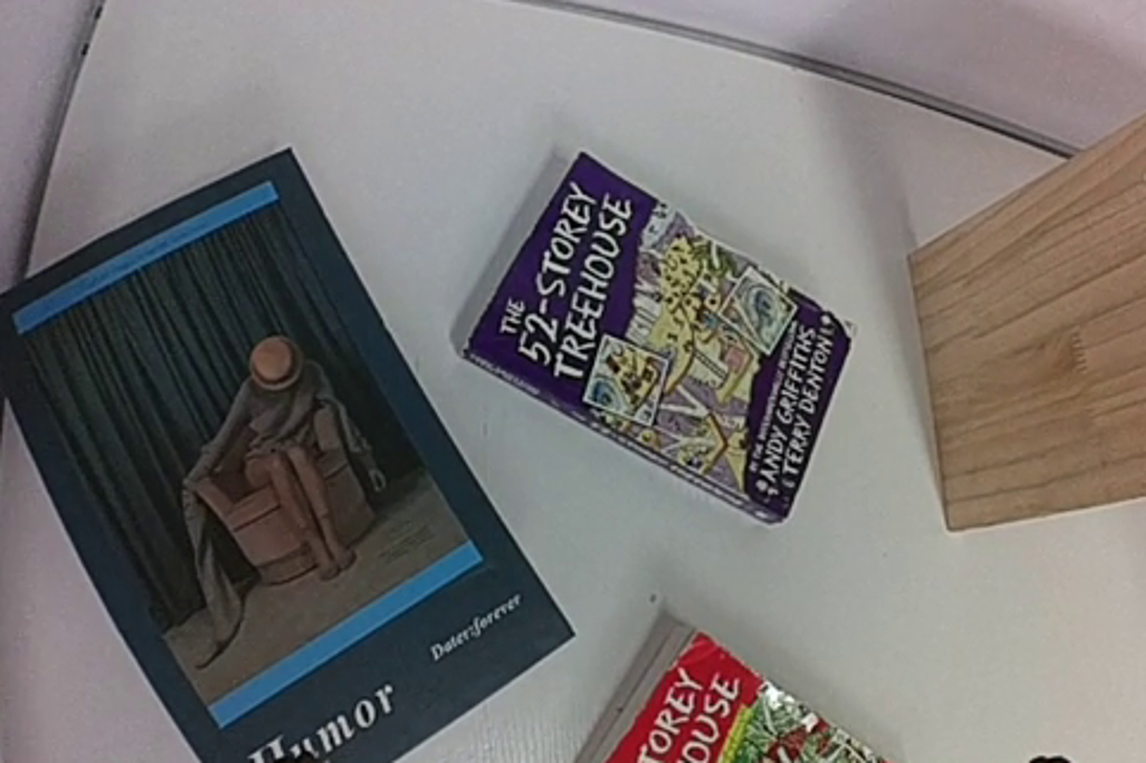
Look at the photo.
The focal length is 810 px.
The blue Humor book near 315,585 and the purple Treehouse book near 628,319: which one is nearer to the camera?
blue Humor book
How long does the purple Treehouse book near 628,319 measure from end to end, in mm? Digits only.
196
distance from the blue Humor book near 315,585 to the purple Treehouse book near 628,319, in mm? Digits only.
211
